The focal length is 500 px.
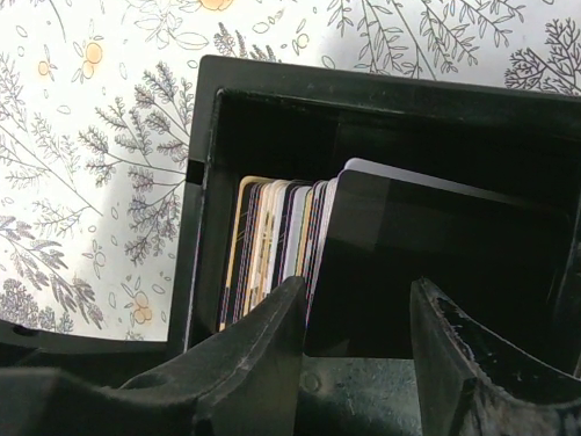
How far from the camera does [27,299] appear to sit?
1.111 feet

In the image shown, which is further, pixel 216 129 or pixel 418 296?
pixel 216 129

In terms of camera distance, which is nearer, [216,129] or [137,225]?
[216,129]

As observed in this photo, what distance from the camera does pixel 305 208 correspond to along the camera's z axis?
0.505ft

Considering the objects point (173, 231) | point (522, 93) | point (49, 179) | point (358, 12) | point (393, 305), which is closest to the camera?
point (522, 93)

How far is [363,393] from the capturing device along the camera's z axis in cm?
22.0

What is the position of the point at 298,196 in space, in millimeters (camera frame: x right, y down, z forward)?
(3, -7, 156)

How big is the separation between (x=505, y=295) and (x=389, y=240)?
3.6 centimetres

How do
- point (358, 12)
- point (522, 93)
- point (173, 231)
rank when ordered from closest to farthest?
1. point (522, 93)
2. point (358, 12)
3. point (173, 231)

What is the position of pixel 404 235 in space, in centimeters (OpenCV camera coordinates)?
(3.3, 0.5, 14.2)

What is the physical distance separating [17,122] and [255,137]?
0.224 m

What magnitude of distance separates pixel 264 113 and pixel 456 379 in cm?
11.6

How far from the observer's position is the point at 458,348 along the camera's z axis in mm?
85

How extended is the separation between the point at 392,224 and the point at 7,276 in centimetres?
29.4

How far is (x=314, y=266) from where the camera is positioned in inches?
5.93

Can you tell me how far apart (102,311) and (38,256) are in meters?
0.060

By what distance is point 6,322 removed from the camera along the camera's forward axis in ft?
0.720

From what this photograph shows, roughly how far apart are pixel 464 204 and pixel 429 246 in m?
0.015

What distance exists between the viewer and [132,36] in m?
0.275

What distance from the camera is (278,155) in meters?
0.180

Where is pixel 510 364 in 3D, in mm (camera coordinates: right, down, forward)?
(36, 24, 76)

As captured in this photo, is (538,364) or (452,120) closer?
(538,364)

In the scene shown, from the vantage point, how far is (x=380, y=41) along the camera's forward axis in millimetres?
204
